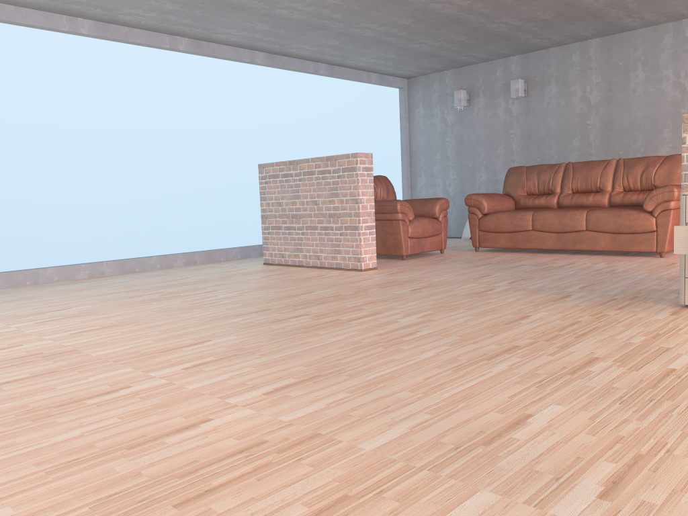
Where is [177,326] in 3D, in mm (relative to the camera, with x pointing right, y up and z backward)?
(-913, -373, -3260)

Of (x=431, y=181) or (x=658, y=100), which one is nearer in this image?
(x=658, y=100)

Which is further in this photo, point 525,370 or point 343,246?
point 343,246

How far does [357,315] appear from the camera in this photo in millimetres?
3343

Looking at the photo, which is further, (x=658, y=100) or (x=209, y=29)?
(x=658, y=100)

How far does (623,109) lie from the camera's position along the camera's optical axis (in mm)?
7122

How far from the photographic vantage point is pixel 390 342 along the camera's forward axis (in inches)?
106

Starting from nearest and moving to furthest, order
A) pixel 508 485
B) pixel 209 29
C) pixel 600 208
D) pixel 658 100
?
pixel 508 485 < pixel 600 208 < pixel 209 29 < pixel 658 100

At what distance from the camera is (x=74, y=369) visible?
2.46 m

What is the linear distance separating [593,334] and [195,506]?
2.01 meters

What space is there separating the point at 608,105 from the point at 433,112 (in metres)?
2.58

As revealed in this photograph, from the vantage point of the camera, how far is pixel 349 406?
188cm

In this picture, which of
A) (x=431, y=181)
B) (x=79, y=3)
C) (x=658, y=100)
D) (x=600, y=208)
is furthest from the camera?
(x=431, y=181)

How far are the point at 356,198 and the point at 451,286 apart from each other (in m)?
1.44

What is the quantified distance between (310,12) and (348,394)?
4743mm

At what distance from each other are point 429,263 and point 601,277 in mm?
1788

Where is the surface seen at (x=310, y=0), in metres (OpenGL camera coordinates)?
(-0.31, 2.35, -5.43)

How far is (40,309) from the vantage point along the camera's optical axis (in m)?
4.03

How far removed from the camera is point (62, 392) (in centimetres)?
216

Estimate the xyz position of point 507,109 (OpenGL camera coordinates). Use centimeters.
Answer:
(224, 204, -815)

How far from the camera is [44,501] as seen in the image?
1.35m

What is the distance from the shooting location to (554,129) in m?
7.72

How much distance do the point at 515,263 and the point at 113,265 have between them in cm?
391
